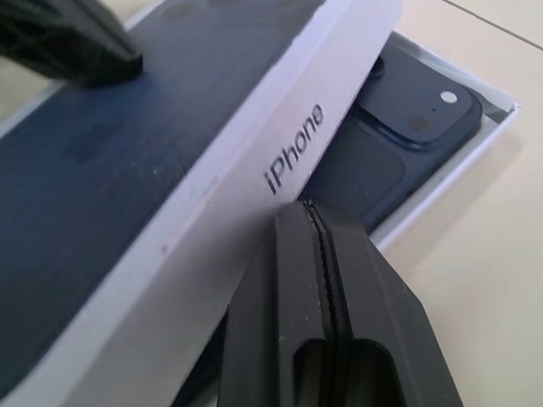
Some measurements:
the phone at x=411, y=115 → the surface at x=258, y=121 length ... 7.9cm
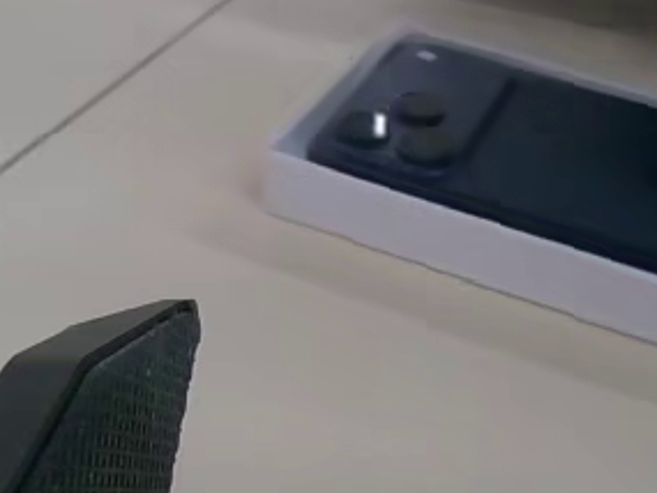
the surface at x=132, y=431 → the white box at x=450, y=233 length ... 16.5cm
